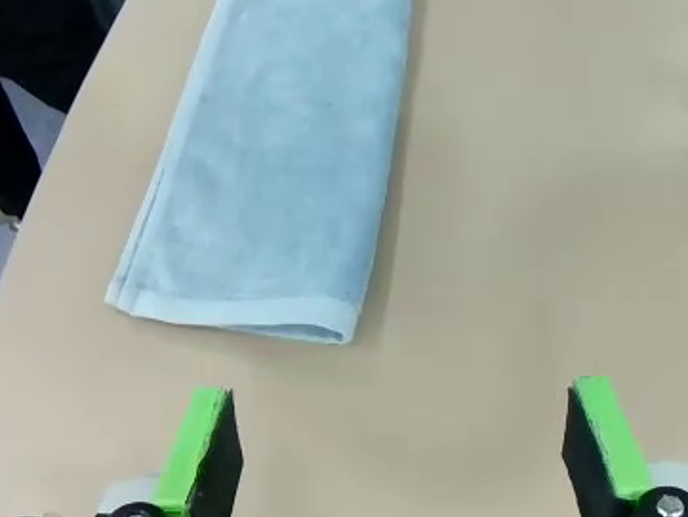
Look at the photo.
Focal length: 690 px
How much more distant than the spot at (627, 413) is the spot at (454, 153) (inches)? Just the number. 3.5
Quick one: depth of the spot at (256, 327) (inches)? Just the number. 17.1
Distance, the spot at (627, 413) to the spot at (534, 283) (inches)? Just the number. 4.0
